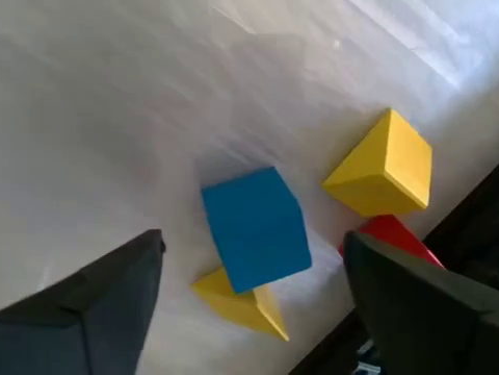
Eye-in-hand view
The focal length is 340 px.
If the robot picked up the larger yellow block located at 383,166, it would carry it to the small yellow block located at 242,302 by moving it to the left in the frame.
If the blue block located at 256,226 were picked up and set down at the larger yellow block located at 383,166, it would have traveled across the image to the right.
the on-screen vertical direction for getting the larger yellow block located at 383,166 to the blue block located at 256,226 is down
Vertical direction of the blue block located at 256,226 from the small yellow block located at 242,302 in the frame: up
